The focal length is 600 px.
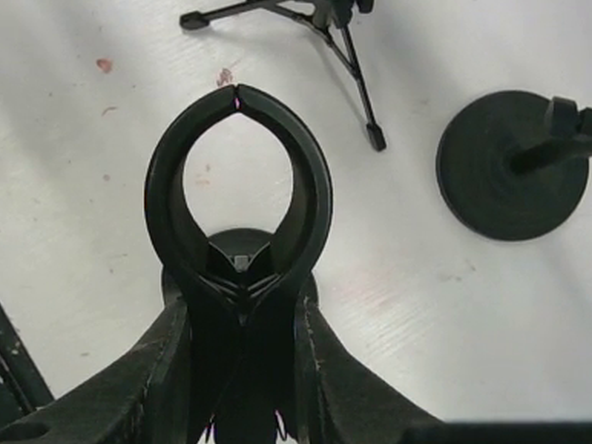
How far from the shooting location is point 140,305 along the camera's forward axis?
1.486 ft

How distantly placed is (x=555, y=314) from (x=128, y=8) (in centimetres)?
40.8

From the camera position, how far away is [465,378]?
468 mm

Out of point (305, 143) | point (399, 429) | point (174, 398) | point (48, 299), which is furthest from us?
point (48, 299)

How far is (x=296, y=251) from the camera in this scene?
13.6 centimetres

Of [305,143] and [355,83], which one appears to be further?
[355,83]

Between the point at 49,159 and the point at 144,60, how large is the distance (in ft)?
0.345

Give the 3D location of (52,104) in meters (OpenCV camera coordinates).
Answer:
(-0.186, -0.089, 0.453)

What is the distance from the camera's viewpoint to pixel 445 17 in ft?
1.562

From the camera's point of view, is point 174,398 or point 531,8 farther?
point 531,8

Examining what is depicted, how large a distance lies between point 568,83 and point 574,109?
0.168 meters

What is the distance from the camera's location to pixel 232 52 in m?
0.464

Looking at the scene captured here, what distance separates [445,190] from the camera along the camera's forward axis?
46.3 cm

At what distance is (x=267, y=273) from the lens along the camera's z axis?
0.483 ft

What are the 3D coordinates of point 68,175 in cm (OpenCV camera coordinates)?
(-17.4, -3.6, 45.2)

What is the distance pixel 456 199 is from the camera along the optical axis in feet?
1.514

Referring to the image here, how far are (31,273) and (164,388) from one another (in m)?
0.399

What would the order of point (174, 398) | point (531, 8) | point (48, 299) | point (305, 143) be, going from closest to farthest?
point (174, 398), point (305, 143), point (48, 299), point (531, 8)

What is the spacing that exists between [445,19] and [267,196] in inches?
7.73

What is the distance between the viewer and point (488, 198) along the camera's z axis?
459 mm

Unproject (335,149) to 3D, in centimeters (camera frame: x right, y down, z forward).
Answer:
(3.0, -5.6, 46.7)

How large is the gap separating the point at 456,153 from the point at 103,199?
27.0 cm

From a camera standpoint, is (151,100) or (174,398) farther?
(151,100)
